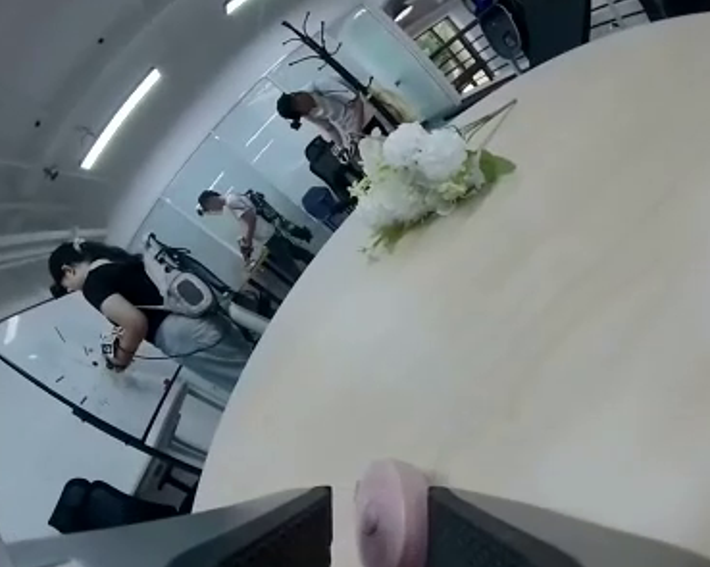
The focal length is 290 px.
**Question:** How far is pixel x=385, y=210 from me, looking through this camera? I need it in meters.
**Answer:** 0.318

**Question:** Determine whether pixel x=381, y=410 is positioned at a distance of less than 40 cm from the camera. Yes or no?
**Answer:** yes

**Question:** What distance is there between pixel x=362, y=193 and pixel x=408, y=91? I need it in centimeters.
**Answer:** 514.4

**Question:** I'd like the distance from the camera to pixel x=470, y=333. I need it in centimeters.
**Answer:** 15.4

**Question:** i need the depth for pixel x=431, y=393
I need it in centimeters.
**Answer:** 14.5

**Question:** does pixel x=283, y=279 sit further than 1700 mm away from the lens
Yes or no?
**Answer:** yes

